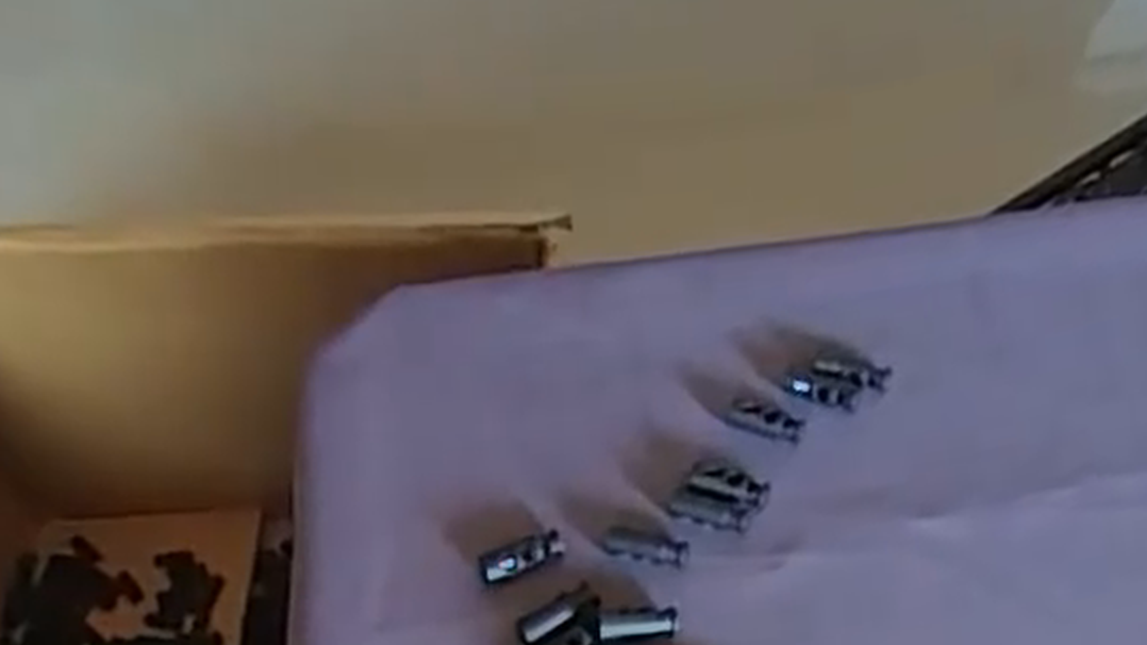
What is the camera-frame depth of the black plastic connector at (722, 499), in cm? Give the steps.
Edges: (675, 487), (760, 510)
Real size parallel to the image plane: about 2.6 cm
Size in pixels = sqrt((760 - 675)^2 + (510 - 487)^2) = 88 px
Focal length: about 1440 px
Depth = focal length * real size / size in pixels = 1440 * 2.6 / 88 = 42.5 cm
